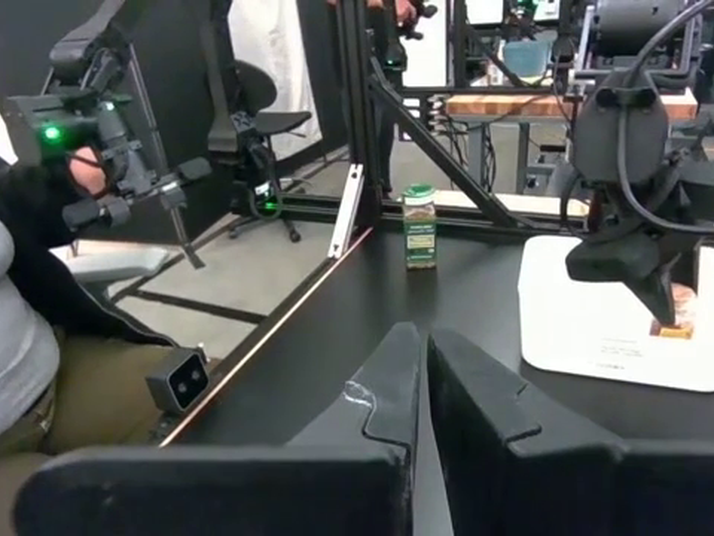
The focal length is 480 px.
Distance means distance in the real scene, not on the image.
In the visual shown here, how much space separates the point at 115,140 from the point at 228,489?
20.85 inches

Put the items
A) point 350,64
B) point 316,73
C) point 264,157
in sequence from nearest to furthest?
point 350,64, point 264,157, point 316,73

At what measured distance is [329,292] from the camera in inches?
24.35

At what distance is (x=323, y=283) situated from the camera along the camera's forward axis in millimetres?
640

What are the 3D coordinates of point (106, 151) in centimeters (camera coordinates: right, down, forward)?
(-24.6, -11.5, 49.0)

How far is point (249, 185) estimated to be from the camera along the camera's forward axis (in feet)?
2.79

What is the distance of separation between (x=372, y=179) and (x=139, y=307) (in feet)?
6.24

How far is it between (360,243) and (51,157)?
0.40 meters

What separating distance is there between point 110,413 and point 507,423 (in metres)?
0.58

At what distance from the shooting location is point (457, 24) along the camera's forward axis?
170.2cm

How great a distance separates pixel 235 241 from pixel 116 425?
2.29m

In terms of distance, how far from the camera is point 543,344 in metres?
0.44

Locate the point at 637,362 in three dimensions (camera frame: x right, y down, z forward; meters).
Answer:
(0.247, 0.083, 0.410)

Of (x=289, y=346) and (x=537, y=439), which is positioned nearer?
(x=537, y=439)

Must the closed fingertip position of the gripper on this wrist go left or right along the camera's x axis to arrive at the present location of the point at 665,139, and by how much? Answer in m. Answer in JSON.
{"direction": "right", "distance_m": 0.184}

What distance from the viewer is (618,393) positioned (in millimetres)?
406

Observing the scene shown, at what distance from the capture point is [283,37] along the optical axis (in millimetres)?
3471

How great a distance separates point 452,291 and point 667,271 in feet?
0.82

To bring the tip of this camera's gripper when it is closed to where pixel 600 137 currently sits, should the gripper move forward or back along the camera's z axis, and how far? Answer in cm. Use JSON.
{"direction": "forward", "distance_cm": 20.7}

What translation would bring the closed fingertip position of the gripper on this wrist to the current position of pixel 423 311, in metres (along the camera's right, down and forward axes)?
(0.059, 0.032, 0.445)

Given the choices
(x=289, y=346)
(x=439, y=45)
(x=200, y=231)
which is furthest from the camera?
(x=200, y=231)

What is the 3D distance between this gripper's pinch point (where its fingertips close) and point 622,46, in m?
0.34

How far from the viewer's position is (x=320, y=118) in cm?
365.8

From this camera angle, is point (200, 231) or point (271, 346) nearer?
point (271, 346)

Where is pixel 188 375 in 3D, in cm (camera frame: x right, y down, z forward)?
(-15.5, 9.9, 45.5)

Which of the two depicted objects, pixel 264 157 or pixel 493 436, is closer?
pixel 493 436

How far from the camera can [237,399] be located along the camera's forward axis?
47.1 cm
